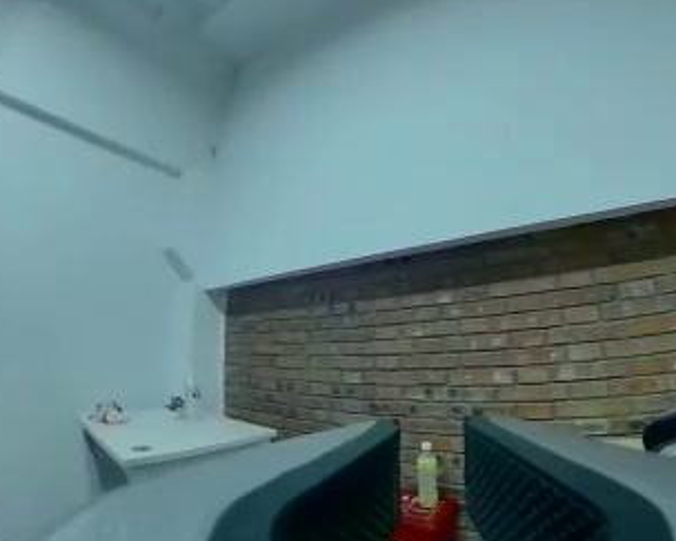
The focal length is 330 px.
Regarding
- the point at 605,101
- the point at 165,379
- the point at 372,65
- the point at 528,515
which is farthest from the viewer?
the point at 165,379

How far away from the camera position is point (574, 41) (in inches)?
32.85

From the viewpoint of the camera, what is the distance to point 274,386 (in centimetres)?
163.4

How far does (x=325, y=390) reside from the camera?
142.5cm

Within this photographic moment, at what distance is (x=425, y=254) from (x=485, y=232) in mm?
305

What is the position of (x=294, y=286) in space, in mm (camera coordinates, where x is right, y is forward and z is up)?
(-213, 1666, -76)

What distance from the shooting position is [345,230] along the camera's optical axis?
1325 millimetres

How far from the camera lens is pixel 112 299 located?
1.644 metres

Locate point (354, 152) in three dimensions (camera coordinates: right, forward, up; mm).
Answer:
(59, 1376, 497)

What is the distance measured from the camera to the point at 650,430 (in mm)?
131

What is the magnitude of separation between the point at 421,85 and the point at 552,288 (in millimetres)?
942

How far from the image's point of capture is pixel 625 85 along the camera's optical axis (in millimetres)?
714

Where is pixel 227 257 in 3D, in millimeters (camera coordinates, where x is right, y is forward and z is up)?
(-593, 1825, 69)

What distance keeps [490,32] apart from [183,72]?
192.8cm

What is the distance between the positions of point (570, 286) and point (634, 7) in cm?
106.1

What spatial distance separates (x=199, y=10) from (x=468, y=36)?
1863 millimetres

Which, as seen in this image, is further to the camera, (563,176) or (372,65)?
(372,65)

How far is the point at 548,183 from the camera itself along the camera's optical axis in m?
0.851

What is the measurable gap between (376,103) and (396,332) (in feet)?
3.183

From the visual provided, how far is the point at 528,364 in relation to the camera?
0.923 metres

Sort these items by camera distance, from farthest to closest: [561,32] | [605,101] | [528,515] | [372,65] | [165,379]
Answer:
[165,379], [372,65], [561,32], [605,101], [528,515]

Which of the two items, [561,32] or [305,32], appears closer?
[561,32]

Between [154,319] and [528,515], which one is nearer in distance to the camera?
[528,515]
